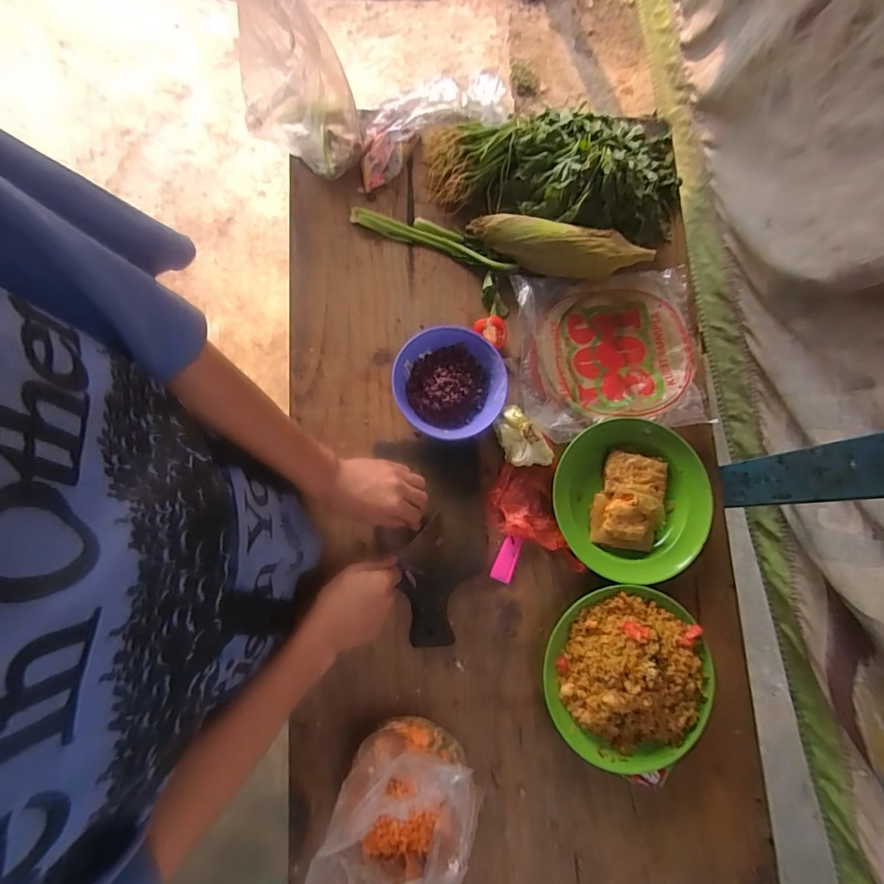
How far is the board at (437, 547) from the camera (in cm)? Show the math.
Endpoints: (423, 439), (448, 646)
True size: about 27.1 cm
Size in pixels = sqrt((448 - 423)^2 + (646 - 439)^2) = 209 px
Focal length: about 470 px
Depth = focal length * true size / size in pixels = 470 * 27.1 / 209 = 60.9 cm
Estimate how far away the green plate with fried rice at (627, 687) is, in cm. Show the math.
Endpoints: (631, 585), (631, 777)
True size: about 23.8 cm
Size in pixels = 777 - 585 = 192 px
Depth = focal length * true size / size in pixels = 470 * 23.8 / 192 = 58.3 cm
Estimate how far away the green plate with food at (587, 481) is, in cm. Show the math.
Endpoints: (632, 418), (632, 584)
True size: about 22.4 cm
Size in pixels = 584 - 418 = 166 px
Depth = focal length * true size / size in pixels = 470 * 22.4 / 166 = 63.4 cm
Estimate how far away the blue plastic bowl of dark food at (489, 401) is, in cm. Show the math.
Endpoints: (390, 383), (507, 383)
True size: about 15.6 cm
Size in pixels = 507 - 390 = 117 px
Depth = focal length * true size / size in pixels = 470 * 15.6 / 117 = 62.7 cm
